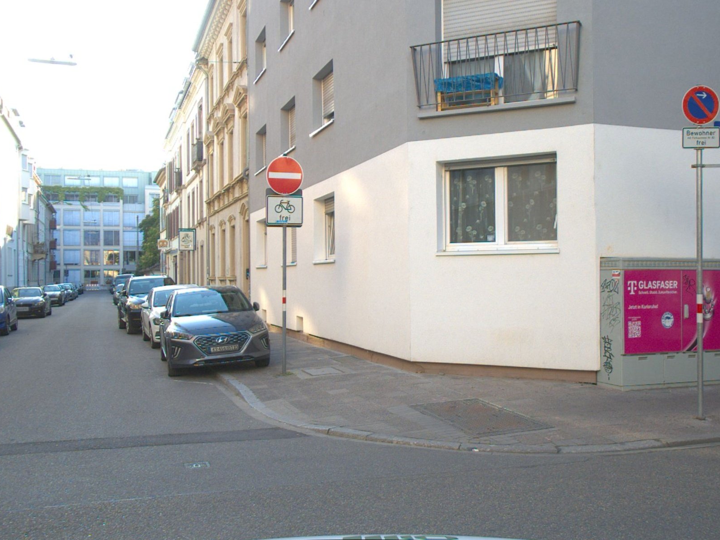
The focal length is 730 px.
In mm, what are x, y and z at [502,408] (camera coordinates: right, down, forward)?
(1676, 1553, 8551)

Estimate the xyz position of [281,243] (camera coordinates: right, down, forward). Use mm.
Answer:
(-2088, -665, 19354)

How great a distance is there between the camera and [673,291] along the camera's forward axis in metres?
9.73

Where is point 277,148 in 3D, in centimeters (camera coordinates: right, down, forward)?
(-223, -314, 1966)

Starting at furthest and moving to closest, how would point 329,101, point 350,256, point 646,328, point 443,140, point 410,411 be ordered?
point 329,101, point 350,256, point 443,140, point 646,328, point 410,411

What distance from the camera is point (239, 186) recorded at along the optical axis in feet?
84.5

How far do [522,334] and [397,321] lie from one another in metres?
2.18

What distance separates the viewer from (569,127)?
10014 mm

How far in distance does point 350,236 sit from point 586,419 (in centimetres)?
681

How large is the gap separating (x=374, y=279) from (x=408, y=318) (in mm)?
1583

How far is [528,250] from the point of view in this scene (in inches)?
402

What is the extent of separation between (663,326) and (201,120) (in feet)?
96.9

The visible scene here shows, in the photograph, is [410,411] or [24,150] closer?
[410,411]

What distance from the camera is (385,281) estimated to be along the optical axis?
1214cm

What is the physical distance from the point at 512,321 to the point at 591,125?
279 cm

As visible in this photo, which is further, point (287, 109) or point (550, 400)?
point (287, 109)

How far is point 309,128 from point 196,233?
23.3 m

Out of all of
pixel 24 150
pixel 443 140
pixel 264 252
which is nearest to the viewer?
pixel 443 140

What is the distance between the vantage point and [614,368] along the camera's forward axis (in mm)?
9657

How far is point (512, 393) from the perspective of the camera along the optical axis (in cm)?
938

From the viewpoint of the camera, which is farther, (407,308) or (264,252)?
(264,252)

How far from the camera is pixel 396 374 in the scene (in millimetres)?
11167

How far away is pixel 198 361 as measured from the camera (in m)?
12.1
